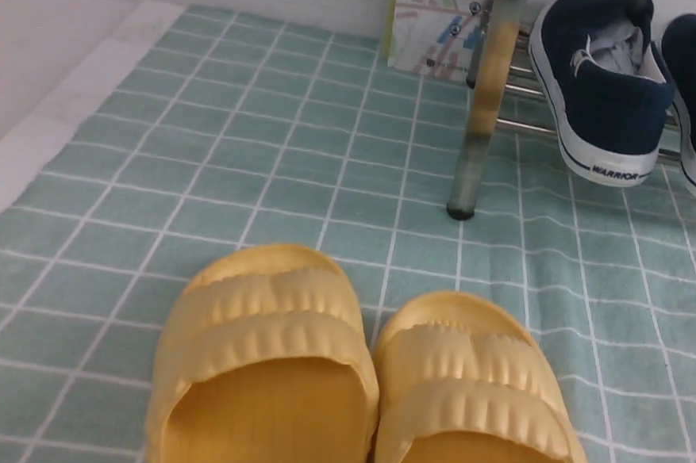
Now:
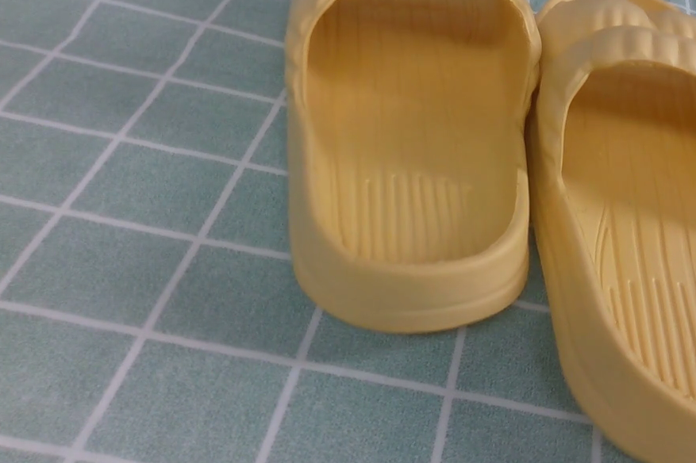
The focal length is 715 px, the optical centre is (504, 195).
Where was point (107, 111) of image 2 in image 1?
out of view
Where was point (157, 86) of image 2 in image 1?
[25, 451]
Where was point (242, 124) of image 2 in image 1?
out of view
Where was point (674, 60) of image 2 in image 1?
[483, 426]
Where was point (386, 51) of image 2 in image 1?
[243, 392]
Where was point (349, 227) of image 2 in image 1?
out of view
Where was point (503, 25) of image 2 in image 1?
[348, 369]
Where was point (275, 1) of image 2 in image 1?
[145, 334]
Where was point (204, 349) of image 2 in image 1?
out of view
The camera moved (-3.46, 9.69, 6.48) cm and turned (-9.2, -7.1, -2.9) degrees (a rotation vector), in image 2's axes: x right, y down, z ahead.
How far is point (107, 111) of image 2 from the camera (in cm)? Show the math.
In image 1: out of view, so can't triangulate
Estimated depth ≈ 28.2 cm
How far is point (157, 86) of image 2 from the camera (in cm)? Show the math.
In image 1: (25, 451)
Lens distortion: small
With the camera's turn undone = (25, 451) rotated by (9.2, 7.1, 2.9) degrees = (151, 295)
Shift in y = 295 − 86 = 209 px
Pixels from centre = 295 − 195 = 100 px
Depth = (focal length × move down − pixels from centre × move ahead) ÷ shift = (715 × 9.69 − 100 × 6.48) ÷ 209 = (6928.35 − 648) ÷ 209 = 6280.35 ÷ 209 = 30.0 cm
